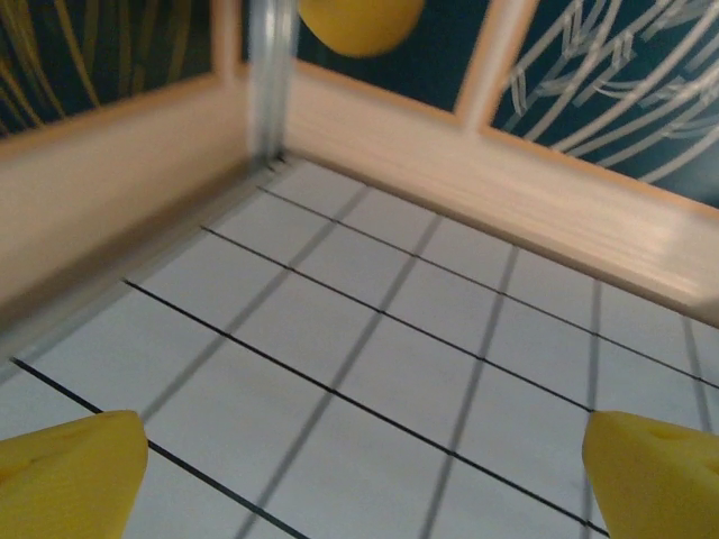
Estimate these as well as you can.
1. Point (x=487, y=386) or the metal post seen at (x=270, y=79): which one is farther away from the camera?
The metal post seen at (x=270, y=79)
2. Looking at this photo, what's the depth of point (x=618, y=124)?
45.4 cm
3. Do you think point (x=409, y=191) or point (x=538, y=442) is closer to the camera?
Point (x=538, y=442)
